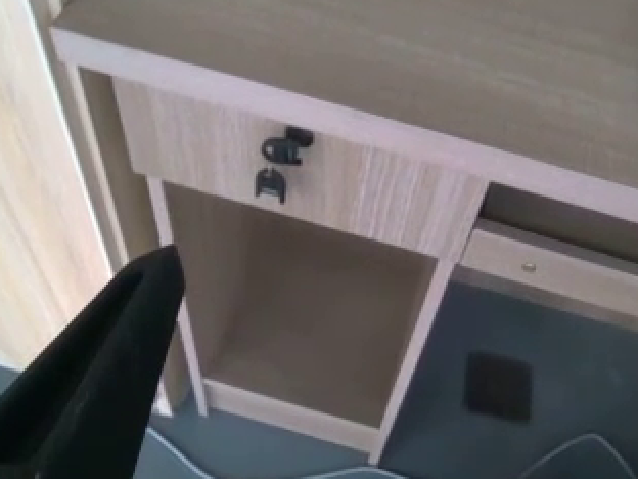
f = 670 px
- Estimate depth: the spot at pixel (536,273).
a) 45 in
b) 22 in
- b
- Which is the closer of the two, the spot at pixel (127,199) or the spot at pixel (549,213)?
a) the spot at pixel (127,199)
b) the spot at pixel (549,213)
- b
- Say which is more distant from the camera: the spot at pixel (393,260) or the spot at pixel (174,31).
a) the spot at pixel (393,260)
b) the spot at pixel (174,31)
- a
- Give the depth of the keyed drawer at (287,170) relative to the camera.
a) 5 in
b) 11 in
c) 43 in
d) 21 in
- d
- What depth does the camera see the spot at pixel (193,250) at?
a) 52 in
b) 18 in
c) 30 in
d) 89 in
- c
- Find the distance between the spot at pixel (262,451) and the camera.
a) 12 in
b) 41 in
c) 22 in
d) 7 in
- b
- Find the distance between the spot at pixel (127,199) and the keyed drawer at (287,170).
a) 73 in
b) 35 in
c) 17 in
d) 8 in
- d
- what is distance between the spot at pixel (536,273) and the spot at pixel (193,250)
a) 7 in
b) 15 in
- b
